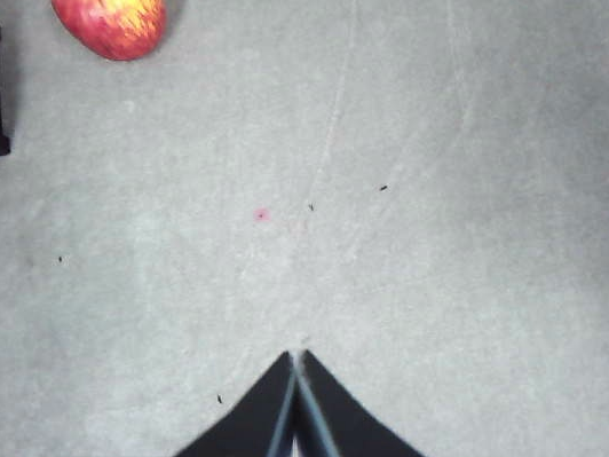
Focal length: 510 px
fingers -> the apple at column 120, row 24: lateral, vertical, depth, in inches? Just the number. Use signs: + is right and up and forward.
(-4.8, 3.8, 11.0)
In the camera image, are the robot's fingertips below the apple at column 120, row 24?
yes
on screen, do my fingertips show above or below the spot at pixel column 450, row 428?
above
